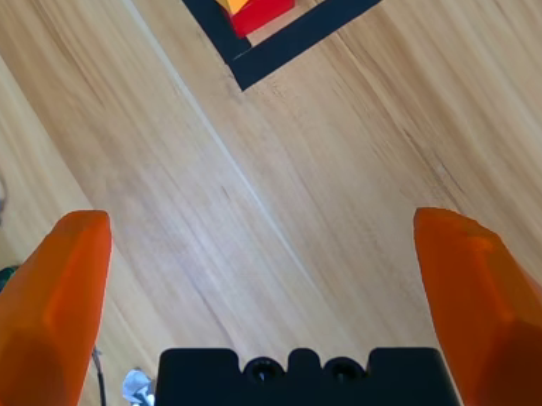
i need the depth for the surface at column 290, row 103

~13.4 in

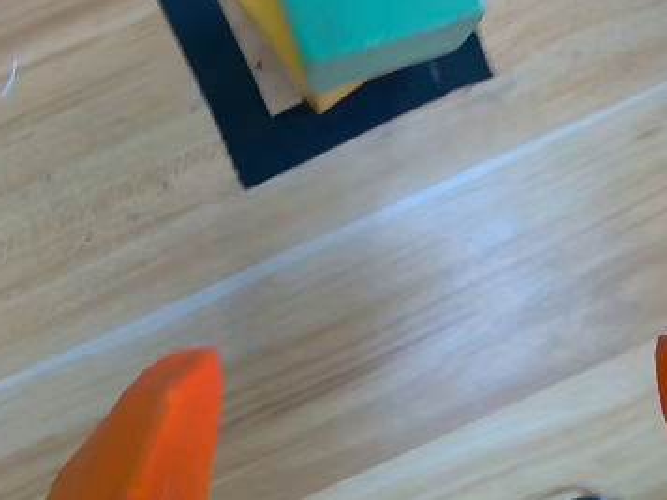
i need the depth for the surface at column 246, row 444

~11.3 in

